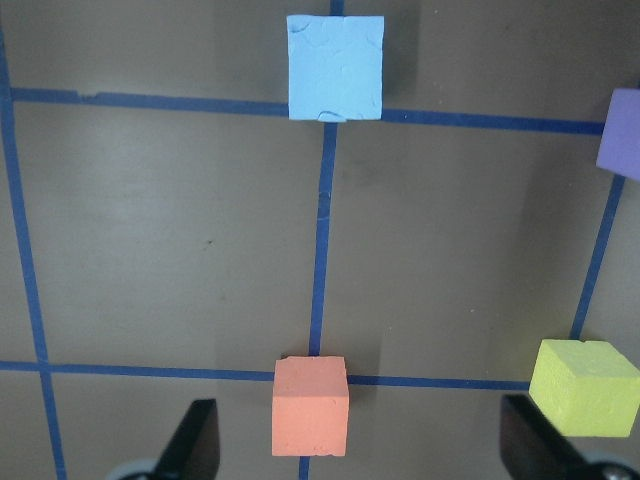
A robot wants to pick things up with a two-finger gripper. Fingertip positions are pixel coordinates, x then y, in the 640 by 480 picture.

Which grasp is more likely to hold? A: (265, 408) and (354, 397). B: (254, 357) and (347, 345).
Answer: A

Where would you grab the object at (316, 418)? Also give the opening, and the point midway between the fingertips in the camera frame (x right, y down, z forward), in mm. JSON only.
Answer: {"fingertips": [[263, 401], [357, 403]], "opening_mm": 82, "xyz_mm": [-14, 145, 403]}

